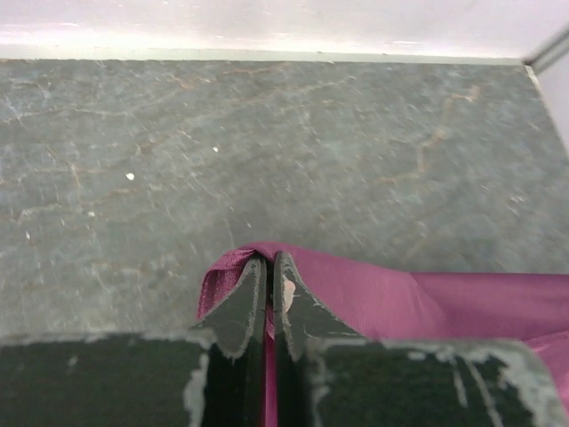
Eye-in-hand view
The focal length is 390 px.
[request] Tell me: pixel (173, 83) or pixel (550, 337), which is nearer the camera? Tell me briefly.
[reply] Out of pixel (173, 83) and pixel (550, 337), closest to the camera is pixel (550, 337).
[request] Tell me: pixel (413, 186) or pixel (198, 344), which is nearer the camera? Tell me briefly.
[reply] Out of pixel (413, 186) and pixel (198, 344), closest to the camera is pixel (198, 344).
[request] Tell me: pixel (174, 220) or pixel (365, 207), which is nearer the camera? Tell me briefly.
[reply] Out of pixel (174, 220) and pixel (365, 207), closest to the camera is pixel (174, 220).
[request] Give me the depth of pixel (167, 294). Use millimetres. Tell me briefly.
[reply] Pixel (167, 294) has a depth from the camera of 377 mm.
